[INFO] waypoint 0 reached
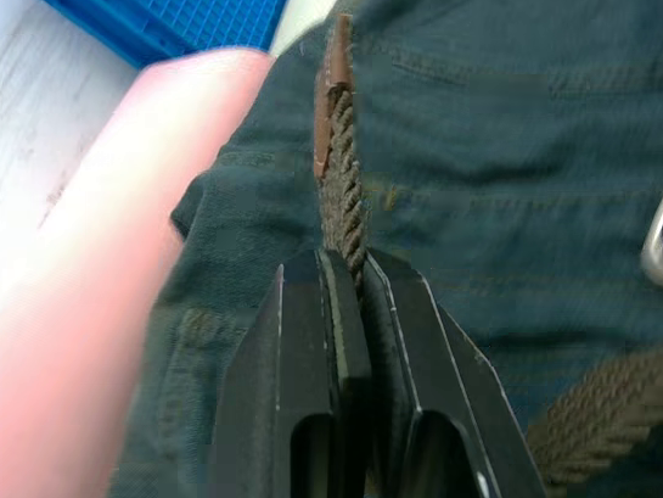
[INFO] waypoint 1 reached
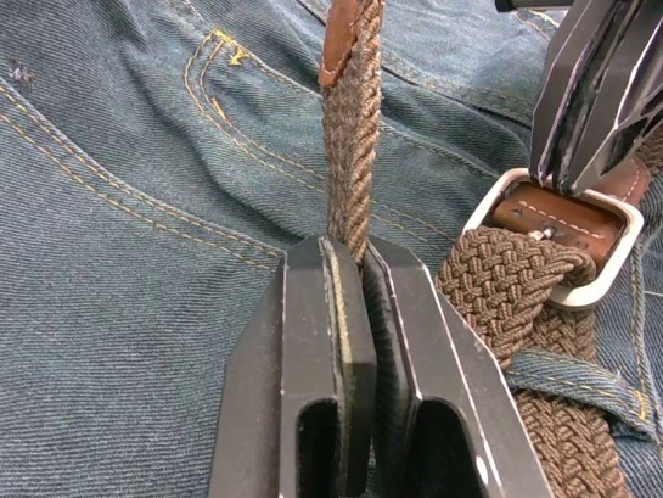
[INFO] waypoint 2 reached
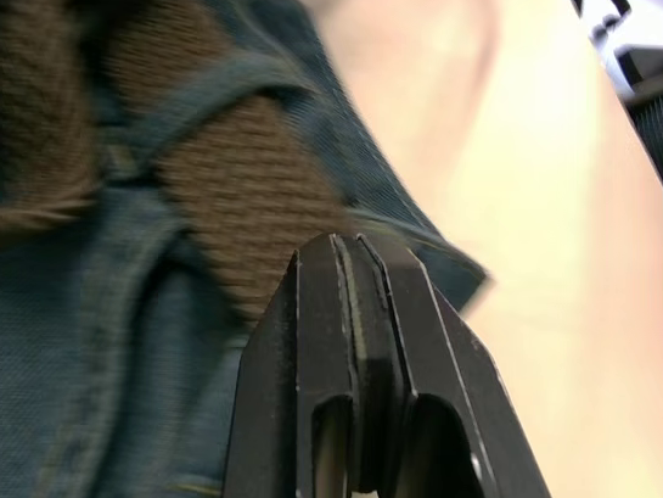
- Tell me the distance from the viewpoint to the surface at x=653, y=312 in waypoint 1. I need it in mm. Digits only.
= 135
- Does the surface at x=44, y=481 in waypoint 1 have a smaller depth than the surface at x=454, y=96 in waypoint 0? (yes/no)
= yes
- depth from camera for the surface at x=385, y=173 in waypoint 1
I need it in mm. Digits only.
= 173
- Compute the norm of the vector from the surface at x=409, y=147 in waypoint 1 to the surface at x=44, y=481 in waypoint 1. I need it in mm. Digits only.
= 152
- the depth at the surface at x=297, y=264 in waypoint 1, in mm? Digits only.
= 74
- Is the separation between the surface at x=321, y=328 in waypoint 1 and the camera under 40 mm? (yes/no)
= no
